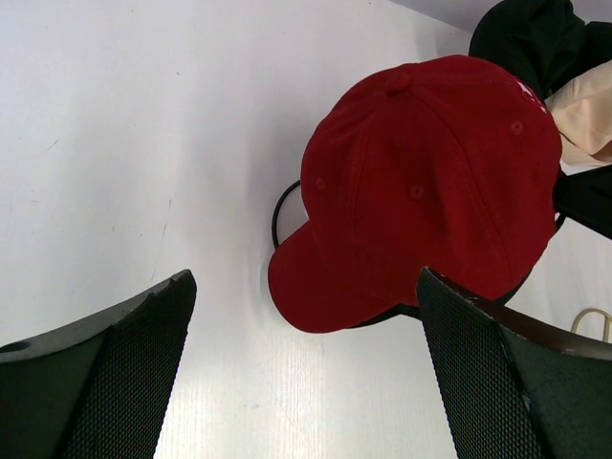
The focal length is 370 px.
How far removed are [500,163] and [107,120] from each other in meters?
0.352

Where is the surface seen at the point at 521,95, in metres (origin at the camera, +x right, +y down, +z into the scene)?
(0.130, -0.081, 0.222)

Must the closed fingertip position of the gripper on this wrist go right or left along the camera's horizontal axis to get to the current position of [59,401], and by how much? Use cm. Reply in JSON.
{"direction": "left", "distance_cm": 4.5}

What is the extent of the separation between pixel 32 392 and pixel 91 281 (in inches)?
11.85

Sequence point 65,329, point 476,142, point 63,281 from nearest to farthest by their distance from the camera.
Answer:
1. point 65,329
2. point 476,142
3. point 63,281

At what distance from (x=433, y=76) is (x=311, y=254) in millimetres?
160

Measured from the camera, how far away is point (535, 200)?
225mm

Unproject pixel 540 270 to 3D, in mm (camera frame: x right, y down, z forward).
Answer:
(360, 61, 564)

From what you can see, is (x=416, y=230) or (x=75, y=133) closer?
(x=416, y=230)

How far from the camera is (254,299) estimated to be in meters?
0.381

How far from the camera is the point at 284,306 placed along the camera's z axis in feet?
1.158

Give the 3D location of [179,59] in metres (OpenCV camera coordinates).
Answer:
(-0.141, -0.191, 0.417)

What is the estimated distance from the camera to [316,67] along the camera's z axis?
0.493 meters

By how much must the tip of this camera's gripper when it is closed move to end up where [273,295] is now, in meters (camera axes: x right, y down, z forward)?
(-0.029, 0.045, 0.216)

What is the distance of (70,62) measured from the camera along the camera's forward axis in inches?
14.55

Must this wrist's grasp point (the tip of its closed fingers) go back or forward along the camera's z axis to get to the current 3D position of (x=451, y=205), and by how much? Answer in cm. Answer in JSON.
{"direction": "forward", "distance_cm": 6.9}

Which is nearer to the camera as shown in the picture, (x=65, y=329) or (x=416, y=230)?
(x=65, y=329)

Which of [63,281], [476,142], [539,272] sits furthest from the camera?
[539,272]

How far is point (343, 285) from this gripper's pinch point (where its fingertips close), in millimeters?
142

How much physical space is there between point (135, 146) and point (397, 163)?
0.272 metres

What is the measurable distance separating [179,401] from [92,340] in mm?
288

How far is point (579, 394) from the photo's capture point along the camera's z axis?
61 mm

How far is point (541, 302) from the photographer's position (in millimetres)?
547

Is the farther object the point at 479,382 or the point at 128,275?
the point at 128,275

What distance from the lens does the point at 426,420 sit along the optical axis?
0.423 metres

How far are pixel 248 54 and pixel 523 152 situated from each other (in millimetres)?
352

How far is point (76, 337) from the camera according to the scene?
0.274ft
